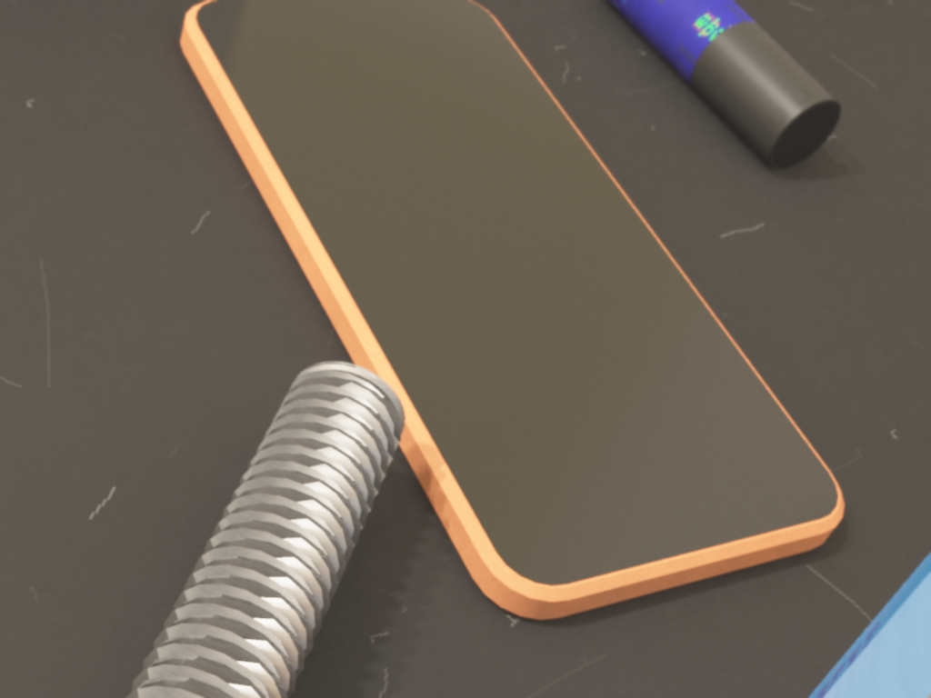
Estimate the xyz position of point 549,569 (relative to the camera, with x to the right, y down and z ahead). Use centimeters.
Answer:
(1.3, 3.5, 24.9)

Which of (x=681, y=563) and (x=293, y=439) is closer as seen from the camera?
(x=293, y=439)

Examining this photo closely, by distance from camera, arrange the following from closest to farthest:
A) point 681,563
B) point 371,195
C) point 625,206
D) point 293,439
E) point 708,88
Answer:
point 293,439 → point 681,563 → point 371,195 → point 625,206 → point 708,88

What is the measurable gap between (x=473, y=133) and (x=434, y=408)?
0.082 m

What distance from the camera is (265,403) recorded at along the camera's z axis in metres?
0.267

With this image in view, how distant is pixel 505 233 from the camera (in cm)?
30.6

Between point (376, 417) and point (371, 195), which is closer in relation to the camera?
point (376, 417)

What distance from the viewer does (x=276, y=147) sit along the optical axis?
0.994 ft

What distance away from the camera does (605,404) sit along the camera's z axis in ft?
0.920

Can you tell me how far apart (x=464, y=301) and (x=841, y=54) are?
0.178 m

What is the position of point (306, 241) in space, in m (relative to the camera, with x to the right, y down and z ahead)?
(-0.029, -0.020, 0.289)

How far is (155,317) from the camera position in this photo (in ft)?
0.896

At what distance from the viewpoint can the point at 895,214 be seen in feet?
1.215

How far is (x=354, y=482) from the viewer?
9.14 inches

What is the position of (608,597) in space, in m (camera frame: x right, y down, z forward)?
(0.023, 0.041, 0.255)

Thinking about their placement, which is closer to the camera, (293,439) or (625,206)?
(293,439)

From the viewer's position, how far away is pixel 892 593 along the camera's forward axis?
0.923ft

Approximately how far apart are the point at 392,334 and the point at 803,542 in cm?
8.2

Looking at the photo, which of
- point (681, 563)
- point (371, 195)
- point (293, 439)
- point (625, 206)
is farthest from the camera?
point (625, 206)

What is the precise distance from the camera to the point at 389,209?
300mm

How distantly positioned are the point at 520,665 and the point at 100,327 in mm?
92

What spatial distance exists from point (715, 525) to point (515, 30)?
155 millimetres

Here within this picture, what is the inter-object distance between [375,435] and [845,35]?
243 mm
